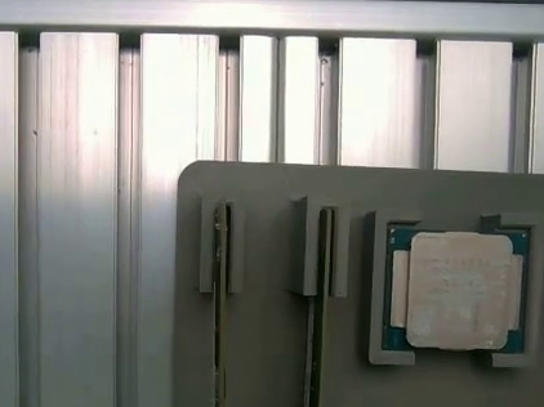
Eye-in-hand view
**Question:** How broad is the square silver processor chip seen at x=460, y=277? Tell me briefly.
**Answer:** 1.5 inches wide.

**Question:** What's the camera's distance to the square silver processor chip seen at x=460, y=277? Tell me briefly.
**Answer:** Estimated at 7.3 inches.

